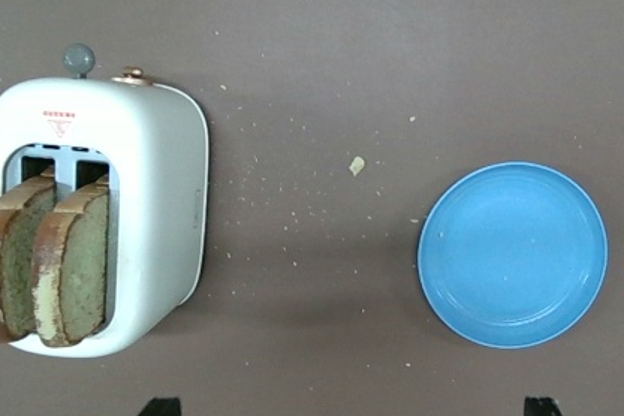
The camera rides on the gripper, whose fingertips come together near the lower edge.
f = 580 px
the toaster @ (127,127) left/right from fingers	left: 8 in
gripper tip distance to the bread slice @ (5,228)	13 in
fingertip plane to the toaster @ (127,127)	11 in
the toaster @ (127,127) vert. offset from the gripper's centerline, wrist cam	up: 3 in
